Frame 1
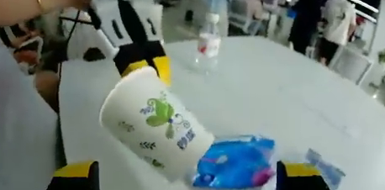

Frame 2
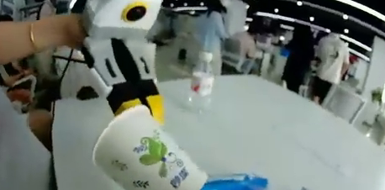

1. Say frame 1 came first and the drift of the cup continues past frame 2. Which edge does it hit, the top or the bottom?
The bottom
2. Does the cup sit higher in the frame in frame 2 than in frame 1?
No
